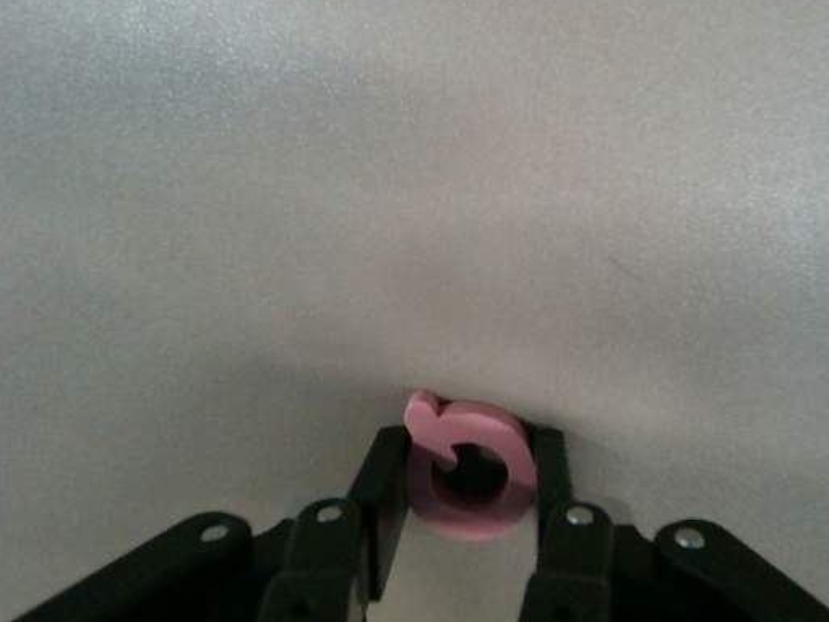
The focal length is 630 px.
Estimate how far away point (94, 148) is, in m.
0.146
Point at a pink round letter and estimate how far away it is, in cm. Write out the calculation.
Pixel: (474, 517)
Opposite edges: (470, 401), (470, 539)
Size in pixels = 539 − 401 = 138 px
True size ≈ 3.3 cm
Distance = focal length × true size / size in pixels = 630 × 3.3 / 138 = 15.1 cm
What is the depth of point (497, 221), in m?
0.147
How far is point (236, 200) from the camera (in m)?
0.147
